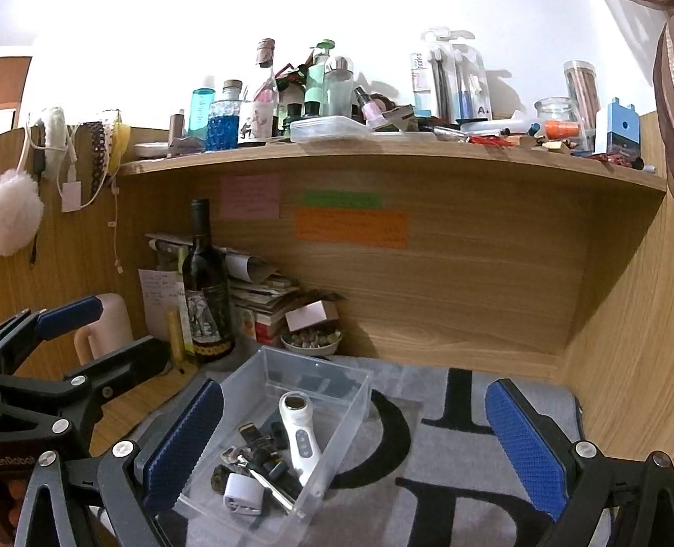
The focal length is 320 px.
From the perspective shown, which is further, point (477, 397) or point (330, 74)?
point (477, 397)

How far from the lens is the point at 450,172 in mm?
462

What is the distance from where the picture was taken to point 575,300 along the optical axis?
0.427 metres

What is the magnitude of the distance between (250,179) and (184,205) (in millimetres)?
171

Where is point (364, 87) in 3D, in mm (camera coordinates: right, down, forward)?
(45, -334, 491)

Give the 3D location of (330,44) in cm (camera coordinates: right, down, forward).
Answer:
(-1.6, -38.2, 42.1)

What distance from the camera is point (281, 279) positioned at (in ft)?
1.940

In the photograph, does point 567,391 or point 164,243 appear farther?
point 164,243

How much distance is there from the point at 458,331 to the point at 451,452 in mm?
241

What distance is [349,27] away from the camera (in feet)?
1.526

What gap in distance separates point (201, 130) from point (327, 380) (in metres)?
0.456

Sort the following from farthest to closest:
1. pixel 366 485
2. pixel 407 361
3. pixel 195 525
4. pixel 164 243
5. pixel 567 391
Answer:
pixel 407 361 > pixel 164 243 > pixel 567 391 > pixel 366 485 > pixel 195 525

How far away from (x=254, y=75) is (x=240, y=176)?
0.833 ft

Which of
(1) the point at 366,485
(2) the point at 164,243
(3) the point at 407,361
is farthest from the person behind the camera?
(3) the point at 407,361

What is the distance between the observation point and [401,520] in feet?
0.769

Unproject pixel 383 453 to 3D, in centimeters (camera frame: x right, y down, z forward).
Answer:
(5.4, 21.6, 33.2)

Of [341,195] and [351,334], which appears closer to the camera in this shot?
[341,195]

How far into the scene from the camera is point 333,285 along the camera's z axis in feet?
1.912

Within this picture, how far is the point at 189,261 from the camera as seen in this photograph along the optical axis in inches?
17.51

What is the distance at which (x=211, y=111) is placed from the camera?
0.383 metres

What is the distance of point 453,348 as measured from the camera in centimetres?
52.9

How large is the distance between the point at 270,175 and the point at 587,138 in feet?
1.751

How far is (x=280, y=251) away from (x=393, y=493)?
0.464m
